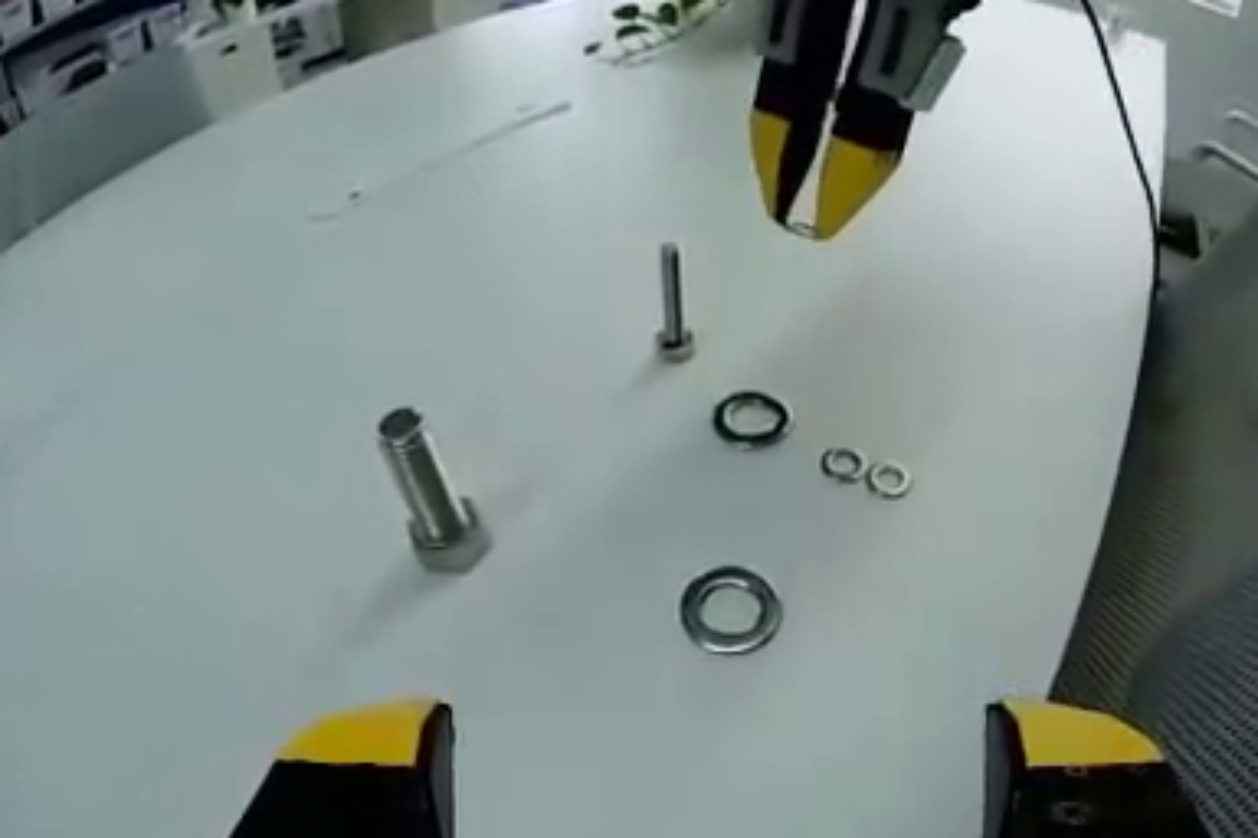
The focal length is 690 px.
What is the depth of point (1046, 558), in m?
0.257
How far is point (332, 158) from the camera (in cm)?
60.7
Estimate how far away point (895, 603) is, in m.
0.245
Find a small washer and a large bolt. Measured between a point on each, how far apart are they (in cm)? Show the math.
Small washer: at (722, 577), depth ≈ 25.4 cm
Large bolt: at (447, 528), depth ≈ 24.8 cm
Gap across the image ≈ 10.5 cm
Depth gap = 25.4 - 24.8 = 0.6 cm
Straight-line distance = sqrt(gap across the image^2 + depth gap^2) = sqrt(10.5^2 + 0.6^2) = 10.5 cm
